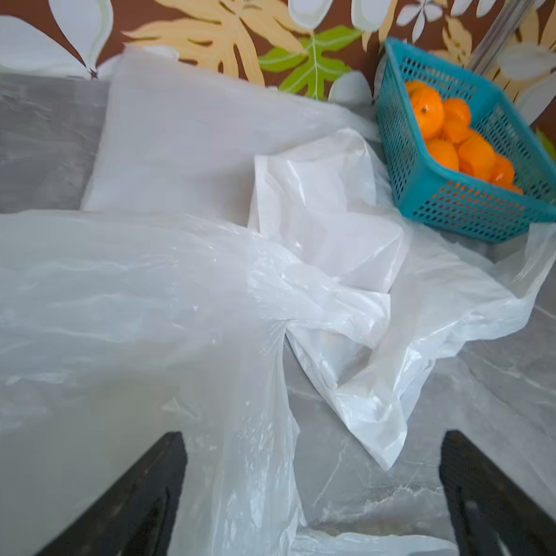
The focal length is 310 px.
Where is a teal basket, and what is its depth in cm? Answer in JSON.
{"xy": [441, 198], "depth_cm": 40.2}
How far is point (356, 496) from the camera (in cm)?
24.8
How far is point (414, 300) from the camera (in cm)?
28.9
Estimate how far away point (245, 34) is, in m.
0.470
